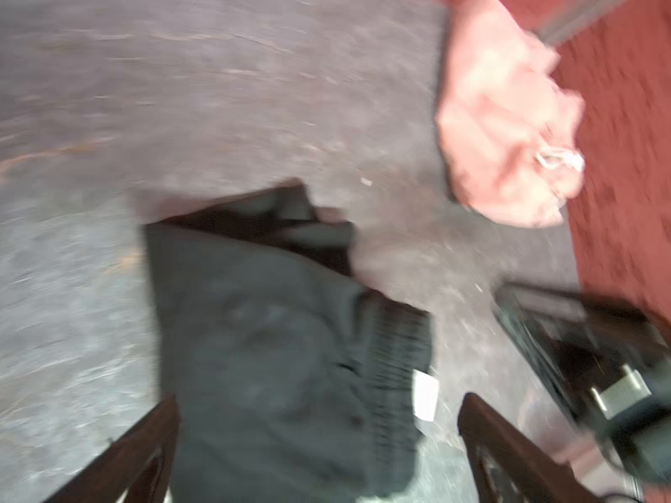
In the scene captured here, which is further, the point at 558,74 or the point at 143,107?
the point at 558,74

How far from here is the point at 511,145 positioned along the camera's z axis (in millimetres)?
452

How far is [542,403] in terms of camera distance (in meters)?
0.480

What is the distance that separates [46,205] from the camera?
0.222 metres

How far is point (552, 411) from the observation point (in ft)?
1.601

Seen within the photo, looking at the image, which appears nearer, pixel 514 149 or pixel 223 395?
pixel 223 395

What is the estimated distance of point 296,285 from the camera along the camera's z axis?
237mm

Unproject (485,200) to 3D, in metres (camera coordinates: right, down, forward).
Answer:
(0.208, -0.068, 0.412)

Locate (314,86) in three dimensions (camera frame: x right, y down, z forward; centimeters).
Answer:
(-2.8, -19.1, 35.0)

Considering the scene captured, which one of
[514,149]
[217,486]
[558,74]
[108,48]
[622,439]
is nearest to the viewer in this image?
[622,439]

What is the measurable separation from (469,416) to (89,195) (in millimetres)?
311

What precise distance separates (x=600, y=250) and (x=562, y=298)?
523 millimetres

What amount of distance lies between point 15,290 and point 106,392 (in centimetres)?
10.3

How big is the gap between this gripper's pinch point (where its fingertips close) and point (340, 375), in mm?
151

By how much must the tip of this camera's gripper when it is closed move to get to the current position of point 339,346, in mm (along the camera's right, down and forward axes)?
(9, 24, 146)

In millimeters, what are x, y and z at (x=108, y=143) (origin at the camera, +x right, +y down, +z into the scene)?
(-208, -93, 246)

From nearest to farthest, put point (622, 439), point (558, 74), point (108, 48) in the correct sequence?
point (622, 439)
point (108, 48)
point (558, 74)

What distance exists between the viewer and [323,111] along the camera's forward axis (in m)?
0.353

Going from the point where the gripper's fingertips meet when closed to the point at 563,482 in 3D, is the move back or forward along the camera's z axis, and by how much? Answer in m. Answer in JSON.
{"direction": "back", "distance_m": 0.031}

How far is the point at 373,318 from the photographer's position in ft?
0.789

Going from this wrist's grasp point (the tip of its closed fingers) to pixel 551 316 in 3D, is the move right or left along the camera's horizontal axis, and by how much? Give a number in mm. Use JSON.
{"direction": "right", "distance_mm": 144}

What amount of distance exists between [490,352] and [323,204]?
32.7 centimetres

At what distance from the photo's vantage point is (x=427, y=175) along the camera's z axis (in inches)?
16.53

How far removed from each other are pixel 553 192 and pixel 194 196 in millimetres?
525

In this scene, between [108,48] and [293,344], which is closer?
[293,344]

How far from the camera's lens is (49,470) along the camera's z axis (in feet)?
0.680

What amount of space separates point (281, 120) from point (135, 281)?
0.718ft
